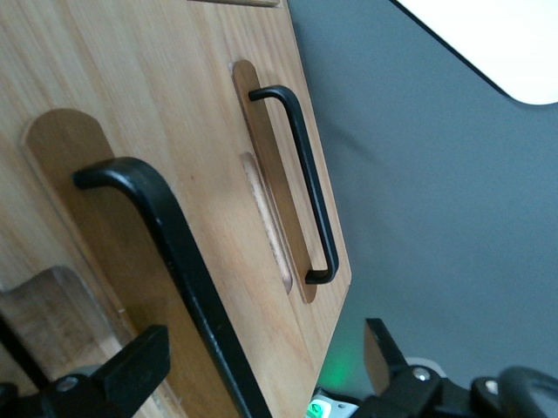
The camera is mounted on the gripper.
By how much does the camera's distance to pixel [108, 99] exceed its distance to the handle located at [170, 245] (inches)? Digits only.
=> 0.9
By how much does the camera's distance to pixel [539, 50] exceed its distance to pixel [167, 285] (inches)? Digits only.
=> 4.3
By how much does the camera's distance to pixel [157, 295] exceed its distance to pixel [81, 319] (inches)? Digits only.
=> 1.0
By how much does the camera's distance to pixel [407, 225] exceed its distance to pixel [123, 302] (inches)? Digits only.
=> 9.7
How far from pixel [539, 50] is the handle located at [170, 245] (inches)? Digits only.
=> 12.3
